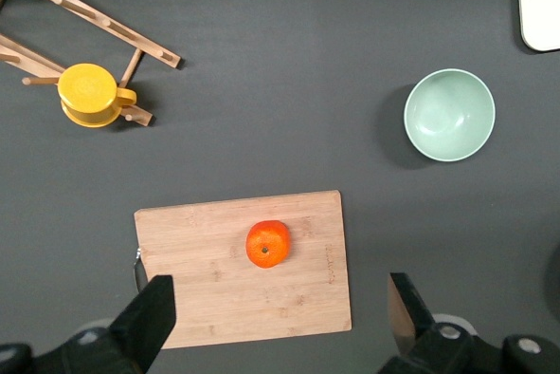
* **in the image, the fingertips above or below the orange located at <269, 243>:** Below.
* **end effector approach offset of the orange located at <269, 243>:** 366 millimetres.
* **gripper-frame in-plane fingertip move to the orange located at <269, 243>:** Left: 44 millimetres; down: 94 millimetres.
